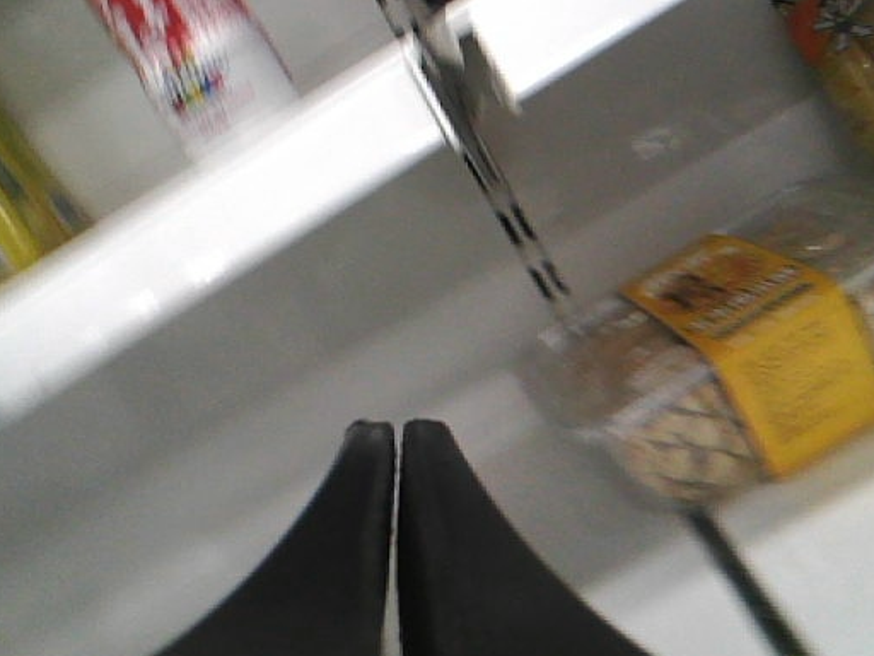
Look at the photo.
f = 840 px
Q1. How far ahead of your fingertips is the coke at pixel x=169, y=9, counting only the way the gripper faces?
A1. I'd say 21.6 cm.

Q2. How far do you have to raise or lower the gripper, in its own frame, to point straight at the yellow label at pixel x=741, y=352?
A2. You'd move 12.0 cm down.

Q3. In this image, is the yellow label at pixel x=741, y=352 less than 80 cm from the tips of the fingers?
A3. Yes

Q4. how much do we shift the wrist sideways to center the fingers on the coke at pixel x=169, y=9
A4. Something like 8.1 cm to the left.

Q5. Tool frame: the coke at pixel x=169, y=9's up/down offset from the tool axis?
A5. Jog 5.1 cm up.

